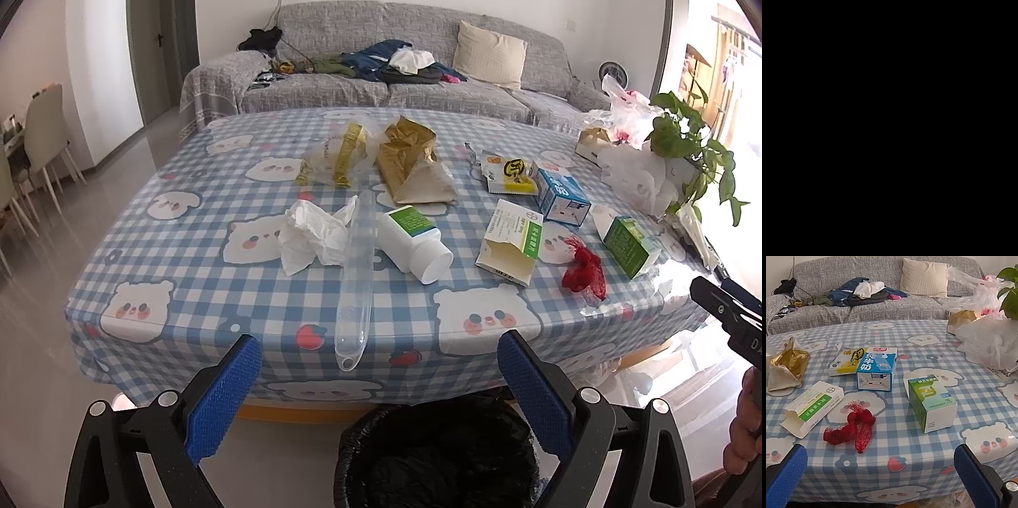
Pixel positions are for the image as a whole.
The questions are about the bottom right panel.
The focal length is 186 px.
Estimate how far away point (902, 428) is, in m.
0.27
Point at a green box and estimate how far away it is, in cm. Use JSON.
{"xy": [930, 403], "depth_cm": 24.4}
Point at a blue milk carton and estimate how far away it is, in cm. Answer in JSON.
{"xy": [876, 371], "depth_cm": 32.0}
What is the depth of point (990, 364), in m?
0.39
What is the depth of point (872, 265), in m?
1.42
